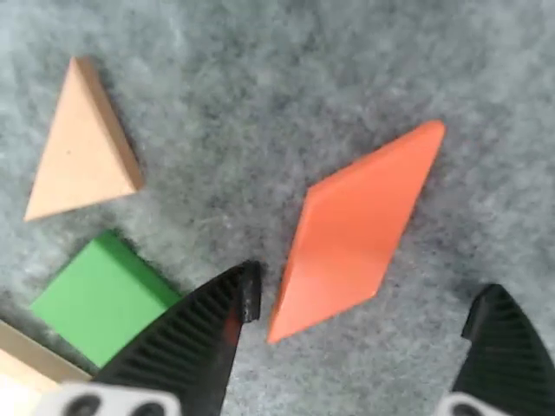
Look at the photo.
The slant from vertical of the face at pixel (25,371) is 86 deg.
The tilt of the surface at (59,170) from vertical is 89 deg.
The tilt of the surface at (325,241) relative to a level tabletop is 4 deg.
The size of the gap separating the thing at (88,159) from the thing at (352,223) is 1.6 inches.
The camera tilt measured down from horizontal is 66 deg.
